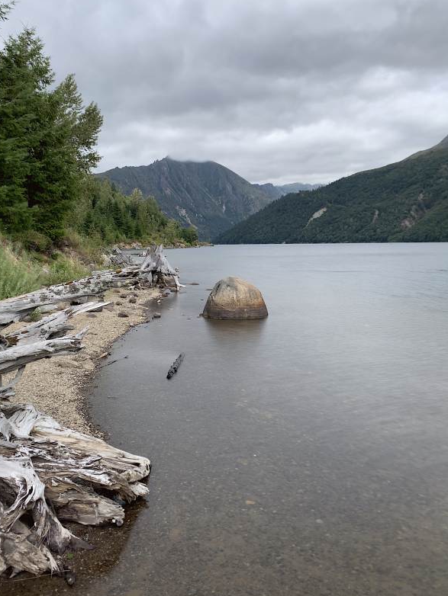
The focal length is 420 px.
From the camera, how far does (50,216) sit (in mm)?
24766

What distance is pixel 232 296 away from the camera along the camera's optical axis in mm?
20117

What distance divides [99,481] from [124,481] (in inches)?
16.0

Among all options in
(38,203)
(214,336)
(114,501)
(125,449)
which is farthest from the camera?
(38,203)

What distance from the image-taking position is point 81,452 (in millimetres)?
5259

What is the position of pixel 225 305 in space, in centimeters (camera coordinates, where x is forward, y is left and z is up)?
(1986, -6, -33)

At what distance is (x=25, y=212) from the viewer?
20.4 metres

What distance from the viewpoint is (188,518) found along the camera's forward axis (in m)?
5.15

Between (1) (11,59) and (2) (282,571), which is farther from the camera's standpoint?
(1) (11,59)

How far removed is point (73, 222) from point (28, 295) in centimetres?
3163

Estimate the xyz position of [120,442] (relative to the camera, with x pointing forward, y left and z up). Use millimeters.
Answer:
(7043, 1704, -2385)

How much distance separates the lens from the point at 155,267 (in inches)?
1203

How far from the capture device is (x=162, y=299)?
26.2m

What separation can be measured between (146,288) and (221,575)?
27.0 metres

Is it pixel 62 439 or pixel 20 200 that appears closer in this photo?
pixel 62 439

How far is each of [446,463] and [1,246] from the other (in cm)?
1833

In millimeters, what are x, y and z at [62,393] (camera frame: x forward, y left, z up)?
(8870, 3366, -1996)

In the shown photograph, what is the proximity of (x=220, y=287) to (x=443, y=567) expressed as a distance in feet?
54.2

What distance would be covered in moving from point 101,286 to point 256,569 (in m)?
17.8

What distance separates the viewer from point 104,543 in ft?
15.1

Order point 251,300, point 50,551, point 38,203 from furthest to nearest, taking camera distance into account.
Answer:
point 38,203 → point 251,300 → point 50,551

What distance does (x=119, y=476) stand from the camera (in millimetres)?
5239

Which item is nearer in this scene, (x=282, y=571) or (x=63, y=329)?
(x=282, y=571)
